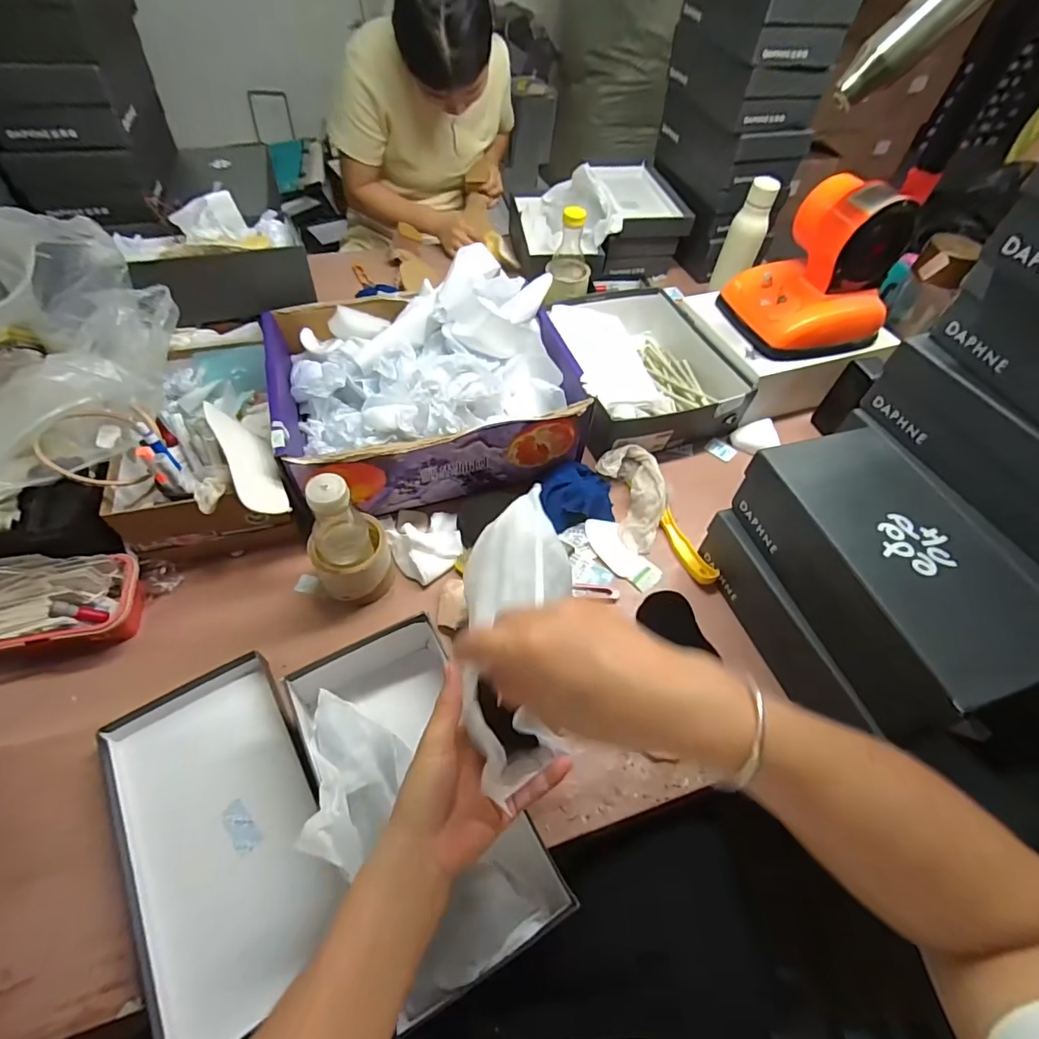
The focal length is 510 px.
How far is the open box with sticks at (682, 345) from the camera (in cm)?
85.2
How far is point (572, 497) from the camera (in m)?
0.708
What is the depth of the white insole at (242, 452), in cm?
60.1
